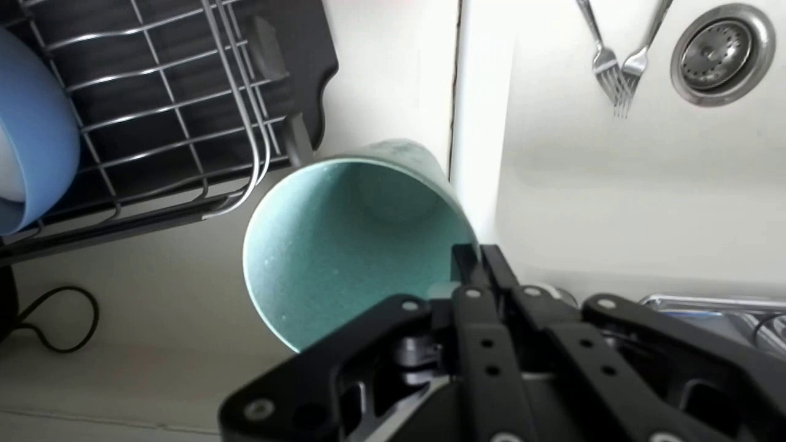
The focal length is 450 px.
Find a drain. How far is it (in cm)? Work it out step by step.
Location: (724, 51)
Edge pixels: (691, 23), (754, 86)
Size in pixels = sqrt((754 - 691)^2 + (86 - 23)^2) = 89 px
Actual size ≈ 11.2 cm
Distance = focal length * actual size / size in pixels = 450 * 11.2 / 89 = 56.6 cm
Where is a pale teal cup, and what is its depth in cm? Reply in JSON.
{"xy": [358, 223], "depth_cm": 26.3}
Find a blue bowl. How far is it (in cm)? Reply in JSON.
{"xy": [39, 129], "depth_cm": 32.1}
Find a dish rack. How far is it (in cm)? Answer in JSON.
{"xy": [192, 77], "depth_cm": 37.3}
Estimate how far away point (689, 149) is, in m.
0.569
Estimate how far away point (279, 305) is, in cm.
17.6
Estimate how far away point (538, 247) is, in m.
0.605
